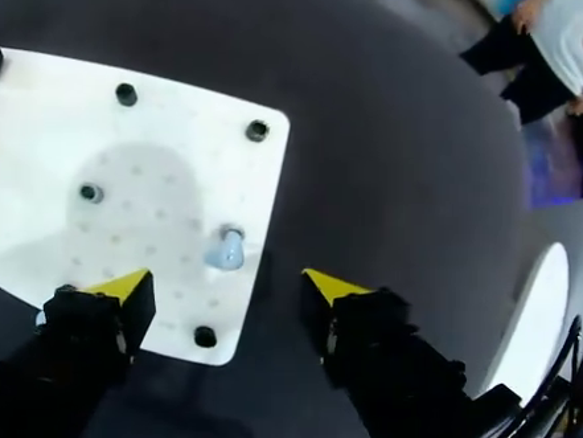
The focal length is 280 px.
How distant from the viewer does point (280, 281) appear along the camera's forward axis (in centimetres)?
16.6

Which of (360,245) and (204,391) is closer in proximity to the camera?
(204,391)

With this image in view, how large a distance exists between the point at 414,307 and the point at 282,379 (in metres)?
0.11

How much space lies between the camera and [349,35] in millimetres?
193

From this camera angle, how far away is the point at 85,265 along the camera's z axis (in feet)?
0.40

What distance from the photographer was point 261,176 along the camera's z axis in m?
0.16

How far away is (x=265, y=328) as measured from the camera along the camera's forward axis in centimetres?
16.2

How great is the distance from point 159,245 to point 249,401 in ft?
0.40

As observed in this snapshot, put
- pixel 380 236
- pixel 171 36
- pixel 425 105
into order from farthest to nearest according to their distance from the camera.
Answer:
pixel 425 105 → pixel 380 236 → pixel 171 36

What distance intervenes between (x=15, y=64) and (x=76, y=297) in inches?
6.87

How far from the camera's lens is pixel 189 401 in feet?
0.47

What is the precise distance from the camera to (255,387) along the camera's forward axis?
0.524ft

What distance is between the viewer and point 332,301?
0.10 metres

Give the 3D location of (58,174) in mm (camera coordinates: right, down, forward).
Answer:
(-128, -21, 115)

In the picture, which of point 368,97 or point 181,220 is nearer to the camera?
point 181,220

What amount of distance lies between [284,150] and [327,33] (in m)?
0.11

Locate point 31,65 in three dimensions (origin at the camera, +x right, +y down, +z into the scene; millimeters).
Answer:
(-169, -96, 102)

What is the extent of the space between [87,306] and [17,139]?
128mm

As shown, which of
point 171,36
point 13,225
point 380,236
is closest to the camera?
point 13,225

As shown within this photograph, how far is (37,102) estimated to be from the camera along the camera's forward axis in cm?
10.7

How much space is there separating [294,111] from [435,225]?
0.15 meters

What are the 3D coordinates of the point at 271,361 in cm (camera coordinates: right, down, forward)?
(-0.9, 9.2, 16.4)

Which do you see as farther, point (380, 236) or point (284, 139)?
point (380, 236)
